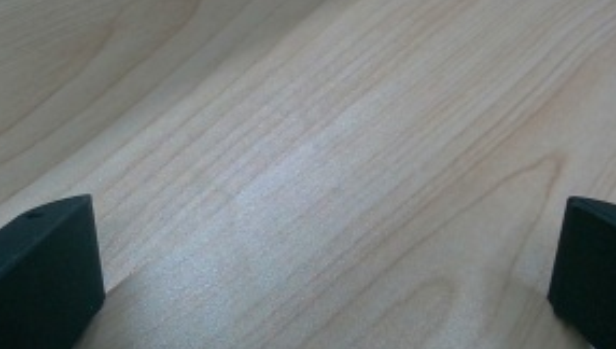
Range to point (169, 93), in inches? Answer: That's 6.7 in.
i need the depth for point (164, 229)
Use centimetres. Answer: Close to 13.5 cm.
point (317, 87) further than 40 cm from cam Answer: No
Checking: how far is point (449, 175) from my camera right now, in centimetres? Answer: Estimated at 15.1 cm.
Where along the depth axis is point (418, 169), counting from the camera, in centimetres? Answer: I'd estimate 15.2 cm.
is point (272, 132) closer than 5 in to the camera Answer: No
